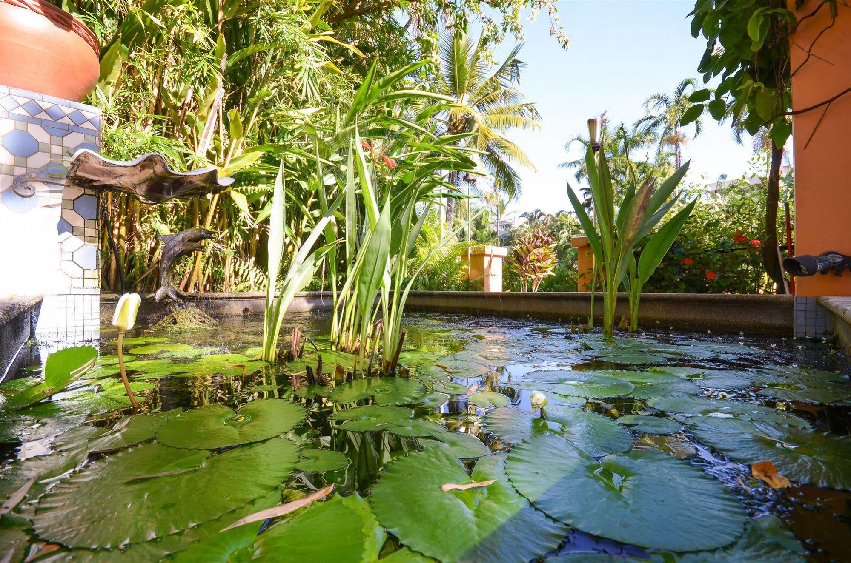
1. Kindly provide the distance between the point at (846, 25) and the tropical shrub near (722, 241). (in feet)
4.3 feet
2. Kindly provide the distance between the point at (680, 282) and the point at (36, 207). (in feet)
11.6 feet
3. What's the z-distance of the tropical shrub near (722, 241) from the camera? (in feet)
10.0 feet
